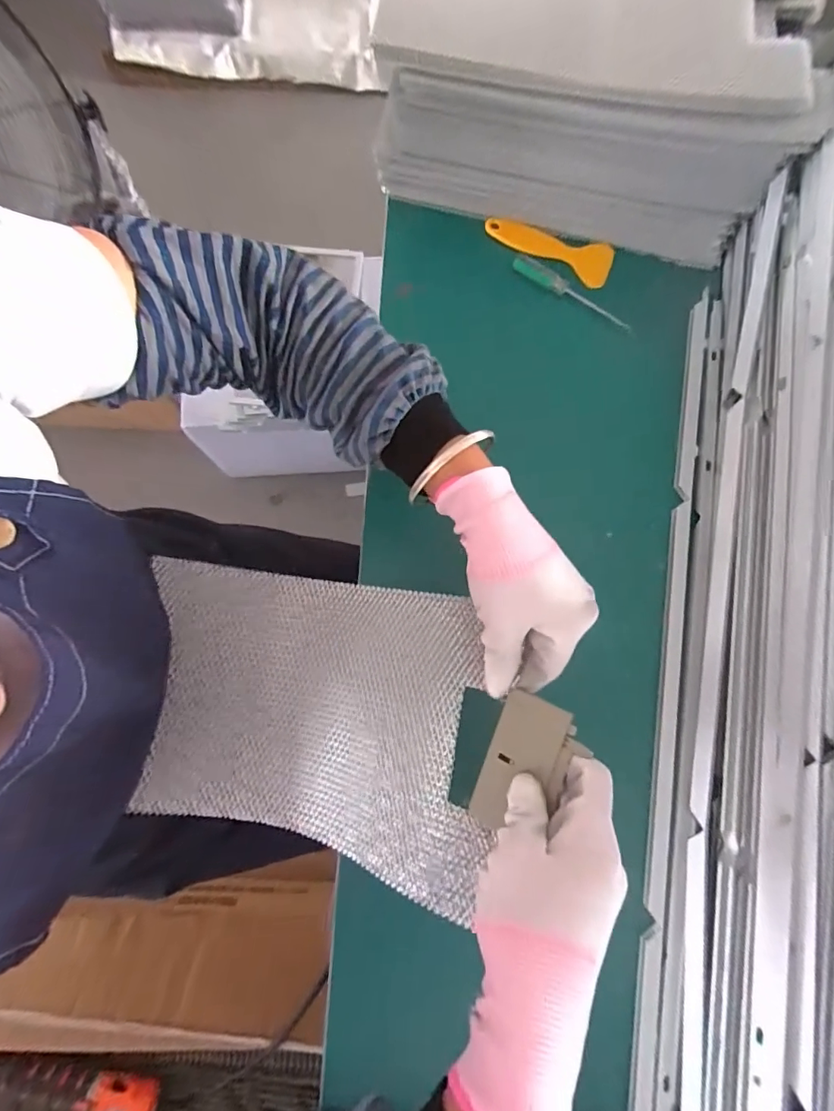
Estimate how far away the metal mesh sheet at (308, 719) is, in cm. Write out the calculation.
Opposite edges: (462, 597), (465, 928)
Actual size ≈ 25.8 cm
Size in the image = √((465 − 462)² + (928 − 597)²) = 331 px
Focal length ≈ 470 px
Depth = focal length × actual size ÷ size in the image = 470 × 25.8 ÷ 331 = 36.6 cm
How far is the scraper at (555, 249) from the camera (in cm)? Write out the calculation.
Opposite edges: (485, 232), (612, 264)
Actual size ≈ 12.8 cm
Size in the image = √((612 − 485)² + (264 − 232)²) = 131 px
Depth = focal length × actual size ÷ size in the image = 470 × 12.8 ÷ 131 = 45.9 cm
